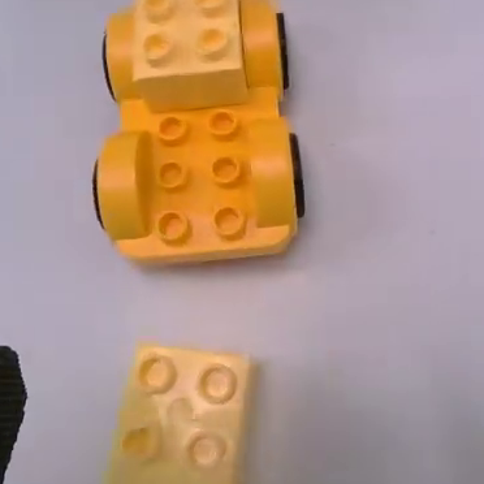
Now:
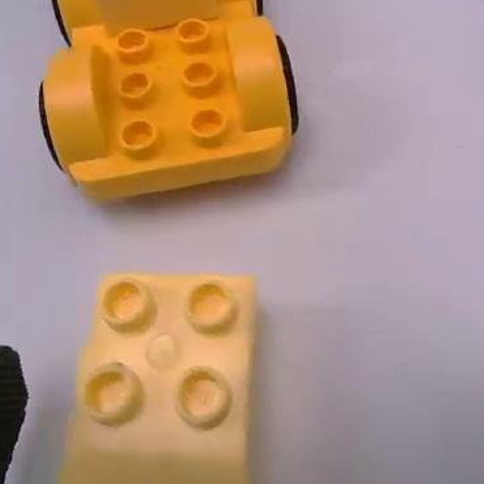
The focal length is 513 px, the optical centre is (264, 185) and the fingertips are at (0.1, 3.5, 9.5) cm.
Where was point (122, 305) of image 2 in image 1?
[152, 373]
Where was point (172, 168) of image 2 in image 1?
[198, 253]
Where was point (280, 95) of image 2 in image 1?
[288, 199]
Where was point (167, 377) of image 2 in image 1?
[181, 433]
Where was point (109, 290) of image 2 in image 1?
[143, 363]
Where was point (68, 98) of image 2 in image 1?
[116, 183]
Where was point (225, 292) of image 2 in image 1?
[228, 373]
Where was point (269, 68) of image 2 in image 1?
[281, 172]
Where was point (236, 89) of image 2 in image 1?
[253, 186]
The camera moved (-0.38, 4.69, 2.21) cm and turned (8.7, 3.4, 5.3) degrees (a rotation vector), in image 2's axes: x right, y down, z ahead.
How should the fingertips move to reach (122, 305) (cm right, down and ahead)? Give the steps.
Match in image 1: (152, 373)
Lens distortion: small
Corrected for the turn = (152, 373) rotated by (-8.7, -3.4, -5.3) degrees = (133, 483)
Disparity in y = 483 - 305 = 178 px
Pixels from centre = 483 - 185 = 298 px
Depth = (focal length * move down - pixels from centre * move ahead) / disparity = (513 * 4.69 - 298 * 2.21) / 178 = (2405.97 - 658.58) / 178 = 1747.39 / 178 = 9.8 cm
Right of the camera = (x - centre x) * depth / focal length = (122 - 264) * 9.8 / 513 = -2.7 cm
Down from the camera = (y - centre y) * depth / focal length = (305 - 185) * 9.8 / 513 = 2.3 cm
From the fingertips = (right, down, depth) - fingertips = (-2.7, 2.3, 9.8) - (0.1, 3.5, 9.5) = (-2.8, -1.2, 0.3) cm
Between the fingers? maybe
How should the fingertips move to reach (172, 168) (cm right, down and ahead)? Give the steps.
Match in image 1: (198, 253)
Lens distortion: small
Corrected for the turn = (198, 253) rotated by (-8.7, -3.4, -5.3) degrees = (175, 343)
Disparity in y = 343 - 168 = 175 px
Pixels from centre = 343 - 185 = 158 px
Depth = (focal length * move down - pixels from centre * move ahead) / disparity = (513 * 4.69 - 158 * 2.21) / 175 = (2405.97 - 349.18) / 175 = 2056.79 / 175 = 11.8 cm
Right of the camera = (x - centre x) * depth / focal length = (172 - 264) * 11.8 / 513 = -2.1 cm
Down from the camera = (y - centre y) * depth / focal length = (168 - 185) * 11.8 / 513 = -0.4 cm
From the fingertips = (right, down, depth) - fingertips = (-2.1, -0.4, 11.8) - (0.1, 3.5, 9.5) = (-2.2, -3.9, 2.3) cm
Between the fingers? no
